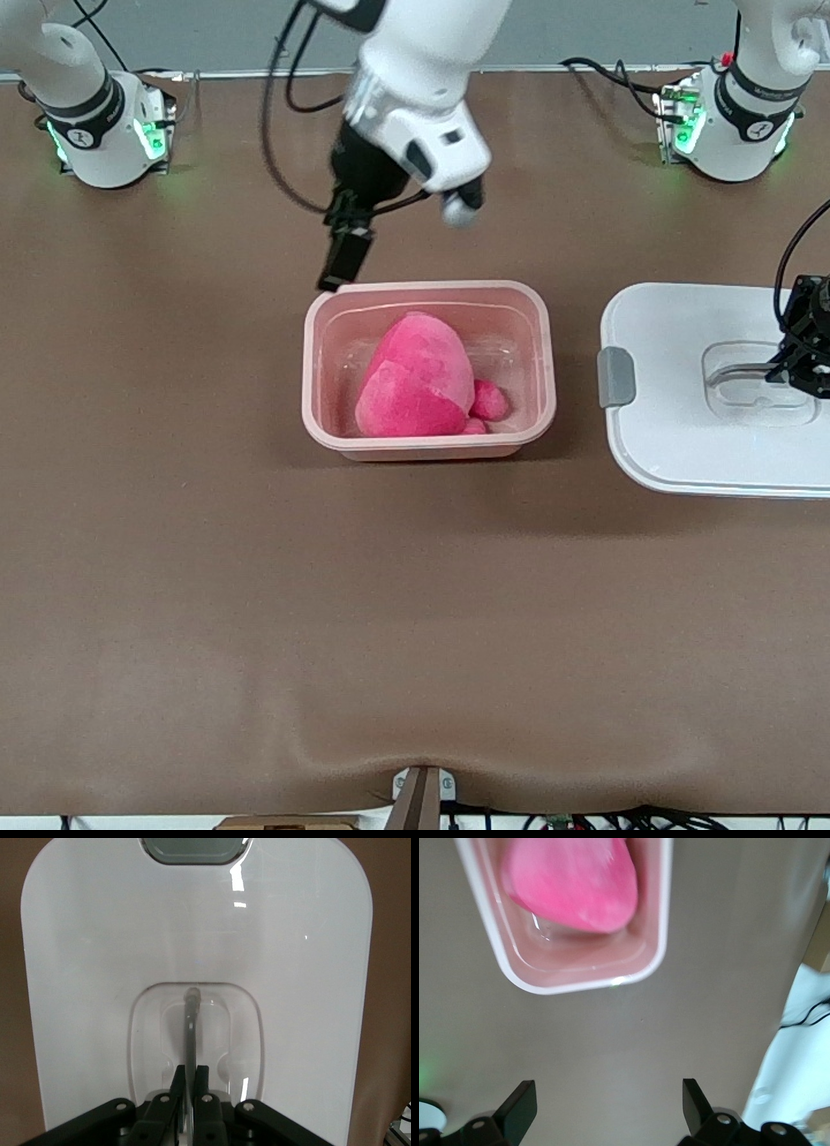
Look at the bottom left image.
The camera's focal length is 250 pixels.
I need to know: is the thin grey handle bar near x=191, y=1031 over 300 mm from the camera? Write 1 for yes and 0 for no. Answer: 0
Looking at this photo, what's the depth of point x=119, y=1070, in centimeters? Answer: 18 cm
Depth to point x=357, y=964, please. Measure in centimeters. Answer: 17 cm
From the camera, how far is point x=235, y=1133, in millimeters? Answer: 108 mm
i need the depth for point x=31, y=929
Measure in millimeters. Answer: 161 mm
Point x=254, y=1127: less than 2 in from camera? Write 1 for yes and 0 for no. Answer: 0
